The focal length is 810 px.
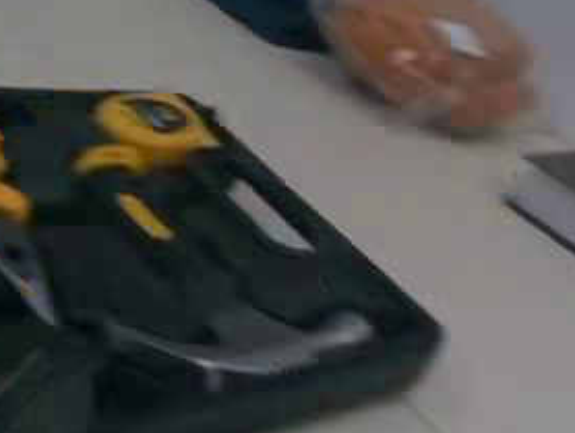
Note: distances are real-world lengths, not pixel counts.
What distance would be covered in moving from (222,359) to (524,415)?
0.147 meters

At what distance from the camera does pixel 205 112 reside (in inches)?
17.55

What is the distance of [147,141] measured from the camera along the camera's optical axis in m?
0.406

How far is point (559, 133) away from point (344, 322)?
0.442 m

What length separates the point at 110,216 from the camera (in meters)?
0.347

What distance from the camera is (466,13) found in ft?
2.188

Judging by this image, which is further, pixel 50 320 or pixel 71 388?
pixel 50 320

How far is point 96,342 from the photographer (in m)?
0.279

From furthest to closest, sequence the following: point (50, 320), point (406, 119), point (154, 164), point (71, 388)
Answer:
point (406, 119), point (154, 164), point (50, 320), point (71, 388)

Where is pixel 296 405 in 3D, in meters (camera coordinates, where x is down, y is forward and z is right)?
(0.069, 0.292, 0.004)

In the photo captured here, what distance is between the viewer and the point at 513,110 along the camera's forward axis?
63.2 centimetres

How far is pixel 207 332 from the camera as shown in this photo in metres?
0.301

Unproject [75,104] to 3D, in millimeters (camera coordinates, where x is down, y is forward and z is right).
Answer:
(-57, 427, -108)

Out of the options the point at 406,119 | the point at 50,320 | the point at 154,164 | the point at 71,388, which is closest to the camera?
the point at 71,388

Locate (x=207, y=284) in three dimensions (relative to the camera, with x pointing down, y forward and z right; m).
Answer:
(0.027, 0.323, -0.031)

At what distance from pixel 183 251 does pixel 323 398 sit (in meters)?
0.084

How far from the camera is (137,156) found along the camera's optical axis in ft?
1.308

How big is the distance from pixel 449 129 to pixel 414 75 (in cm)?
5.5

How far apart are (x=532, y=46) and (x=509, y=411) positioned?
448 millimetres

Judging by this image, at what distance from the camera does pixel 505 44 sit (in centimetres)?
64.7

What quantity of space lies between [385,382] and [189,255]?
0.095m

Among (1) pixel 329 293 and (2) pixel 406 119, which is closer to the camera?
(1) pixel 329 293
